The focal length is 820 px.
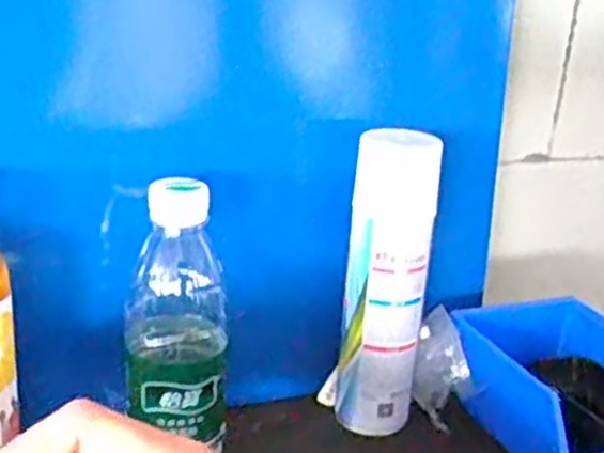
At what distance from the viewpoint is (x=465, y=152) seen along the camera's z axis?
2.048ft

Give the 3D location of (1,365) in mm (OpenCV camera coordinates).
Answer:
(-156, 73, 428)

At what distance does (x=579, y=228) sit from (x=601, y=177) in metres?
0.052

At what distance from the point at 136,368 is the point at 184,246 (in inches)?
3.04

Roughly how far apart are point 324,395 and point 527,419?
0.144 metres

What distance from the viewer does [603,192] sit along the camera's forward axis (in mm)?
799

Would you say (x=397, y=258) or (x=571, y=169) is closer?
(x=397, y=258)

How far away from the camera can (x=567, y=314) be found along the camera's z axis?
586 mm

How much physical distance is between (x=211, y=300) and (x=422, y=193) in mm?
147

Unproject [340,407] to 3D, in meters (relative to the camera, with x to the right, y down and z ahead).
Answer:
(0.026, 0.122, 0.550)

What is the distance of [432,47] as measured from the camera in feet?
2.127

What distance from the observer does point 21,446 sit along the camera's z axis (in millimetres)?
282

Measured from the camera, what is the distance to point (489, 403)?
541 mm

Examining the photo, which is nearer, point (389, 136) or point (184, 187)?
point (184, 187)

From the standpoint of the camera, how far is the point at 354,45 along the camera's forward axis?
707mm

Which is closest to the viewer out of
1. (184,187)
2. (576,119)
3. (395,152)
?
(184,187)

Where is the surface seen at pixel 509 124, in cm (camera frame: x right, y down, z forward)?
(18.6, -9.1, 73.7)

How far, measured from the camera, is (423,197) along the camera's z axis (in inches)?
20.08

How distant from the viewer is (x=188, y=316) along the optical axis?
1.561 ft

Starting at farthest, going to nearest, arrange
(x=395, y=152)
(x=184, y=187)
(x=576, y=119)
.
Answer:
(x=576, y=119) → (x=395, y=152) → (x=184, y=187)

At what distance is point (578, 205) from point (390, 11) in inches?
10.78

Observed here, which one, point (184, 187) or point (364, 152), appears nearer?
point (184, 187)

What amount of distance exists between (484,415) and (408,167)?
17.8 centimetres
